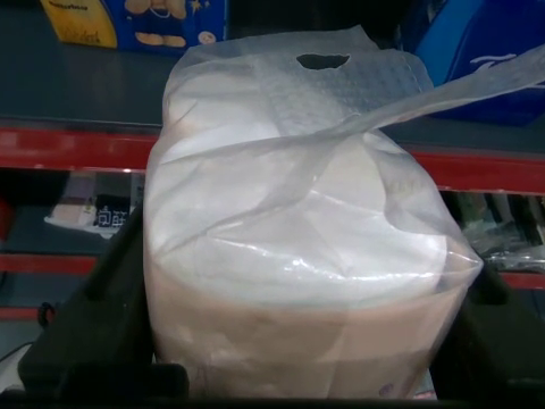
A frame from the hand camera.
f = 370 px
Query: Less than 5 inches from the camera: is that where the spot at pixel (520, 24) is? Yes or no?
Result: No
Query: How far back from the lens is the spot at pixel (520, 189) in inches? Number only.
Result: 15.7
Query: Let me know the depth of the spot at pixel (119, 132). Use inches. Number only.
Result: 12.6
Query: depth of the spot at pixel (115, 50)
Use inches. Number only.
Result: 14.1
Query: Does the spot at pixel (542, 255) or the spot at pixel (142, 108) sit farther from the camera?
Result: spot at pixel (542, 255)
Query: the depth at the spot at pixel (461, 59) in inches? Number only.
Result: 11.5
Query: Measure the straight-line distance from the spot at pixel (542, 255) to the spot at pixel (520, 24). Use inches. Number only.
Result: 26.9
